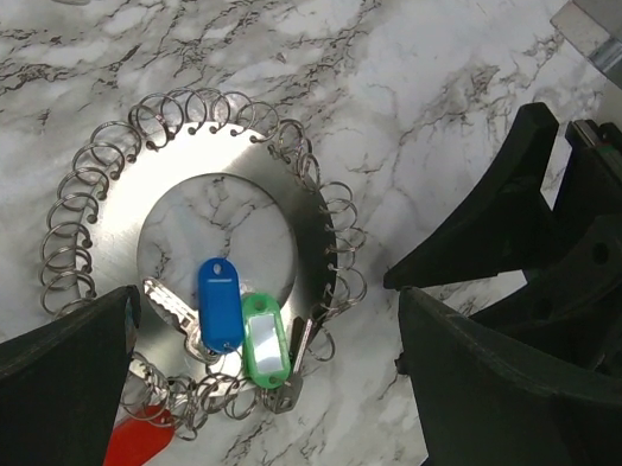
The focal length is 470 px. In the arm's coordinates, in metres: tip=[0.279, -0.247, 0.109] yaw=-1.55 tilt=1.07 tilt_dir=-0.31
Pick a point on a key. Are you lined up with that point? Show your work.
Key: pixel (169, 305)
Where the gripper would land, going straight down: (177, 294)
Offset right in the image ≈ -0.004 m
Offset up in the image ≈ -0.006 m
Image right, in the arm's axes = (cos(yaw), sin(yaw)) = (cos(-1.55), sin(-1.55)) = (0.021, -1.000)
Image up, in the arm's axes = (-sin(yaw), cos(yaw)) = (1.000, 0.021)
Move = offset right × image right + offset up × image up = -0.004 × (0.021, -1.000) + (-0.006) × (1.000, 0.021) = (-0.006, 0.004) m
New position = tip + move = (0.279, -0.247) + (-0.006, 0.004) = (0.273, -0.243) m
Length of the move = √((-0.006)² + 0.004²) = 0.007 m
Lined up (within 0.02 m)? 0.007 < 0.02, so yes
